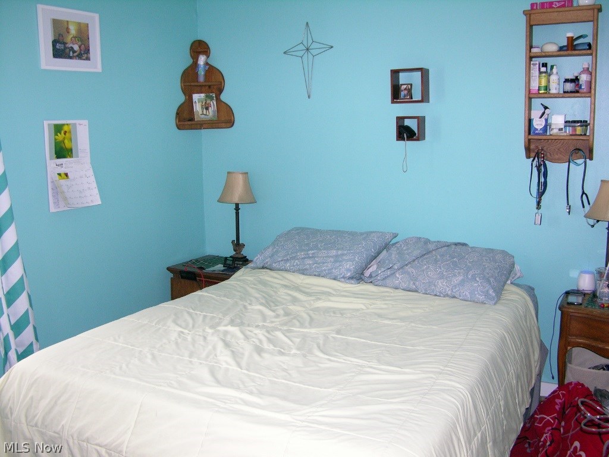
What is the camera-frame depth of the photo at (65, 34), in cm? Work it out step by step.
Edges: (69, 9), (69, 70)
Physical span across the view ≈ 32.6 cm
Span in the image = 70 - 9 = 61 px
Focal length ≈ 620 px
Depth = focal length * physical span / span in the image = 620 * 32.6 / 61 = 331.3 cm
